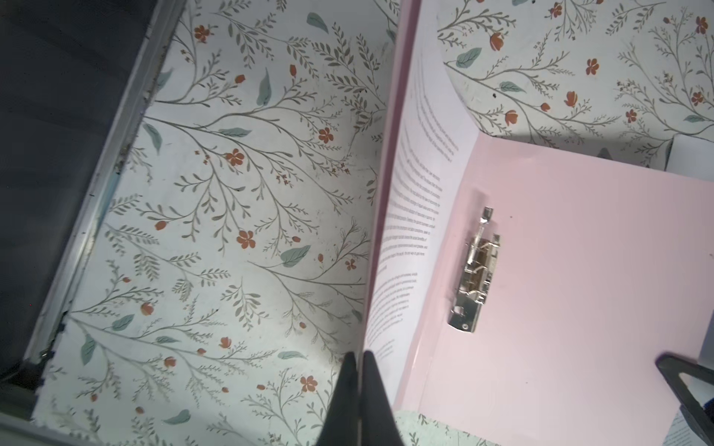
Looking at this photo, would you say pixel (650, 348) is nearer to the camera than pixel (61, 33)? No.
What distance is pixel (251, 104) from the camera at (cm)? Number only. 24
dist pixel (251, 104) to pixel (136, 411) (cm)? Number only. 32
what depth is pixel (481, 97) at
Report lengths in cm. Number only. 27
